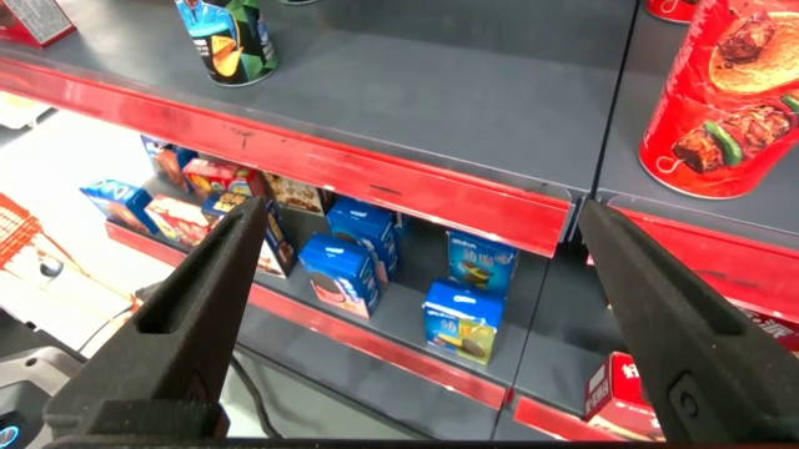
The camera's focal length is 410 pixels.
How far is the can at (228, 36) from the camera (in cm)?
34.3
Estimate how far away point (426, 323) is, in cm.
57.9
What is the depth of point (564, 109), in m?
0.30
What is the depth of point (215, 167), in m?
0.76
